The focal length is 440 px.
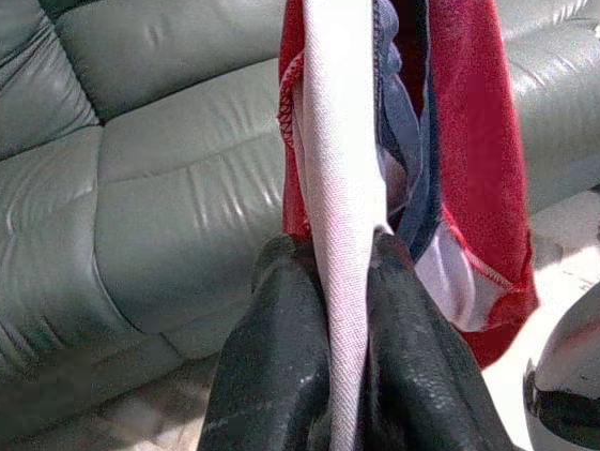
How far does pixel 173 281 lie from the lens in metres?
0.596

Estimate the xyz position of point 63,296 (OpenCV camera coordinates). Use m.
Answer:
(-0.309, 0.093, 0.566)

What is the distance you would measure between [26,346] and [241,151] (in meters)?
0.405

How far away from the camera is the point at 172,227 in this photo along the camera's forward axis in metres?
0.598

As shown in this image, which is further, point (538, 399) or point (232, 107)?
point (232, 107)

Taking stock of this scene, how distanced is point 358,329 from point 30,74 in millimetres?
993

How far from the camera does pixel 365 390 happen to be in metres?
0.062

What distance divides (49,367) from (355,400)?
2.220 feet

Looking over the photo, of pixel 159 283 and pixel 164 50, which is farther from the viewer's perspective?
pixel 164 50

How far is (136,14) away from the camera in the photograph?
2.857ft

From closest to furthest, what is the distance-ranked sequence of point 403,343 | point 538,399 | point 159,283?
1. point 403,343
2. point 538,399
3. point 159,283

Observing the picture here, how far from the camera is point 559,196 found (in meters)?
0.842

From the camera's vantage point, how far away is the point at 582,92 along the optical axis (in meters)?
0.681

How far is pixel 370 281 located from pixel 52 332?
0.623 meters

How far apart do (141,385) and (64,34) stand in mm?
719

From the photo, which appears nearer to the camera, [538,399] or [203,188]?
[538,399]

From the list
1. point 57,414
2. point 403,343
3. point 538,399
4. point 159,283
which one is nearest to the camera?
point 403,343

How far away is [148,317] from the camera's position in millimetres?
620

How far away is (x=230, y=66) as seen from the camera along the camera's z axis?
0.914m

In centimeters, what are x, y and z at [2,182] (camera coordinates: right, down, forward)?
(-52.6, -7.6, 76.6)

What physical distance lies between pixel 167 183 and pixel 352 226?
63.8 cm

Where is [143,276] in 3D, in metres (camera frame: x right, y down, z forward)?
(-0.210, 0.069, 0.585)

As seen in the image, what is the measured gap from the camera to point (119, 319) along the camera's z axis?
23.57 inches
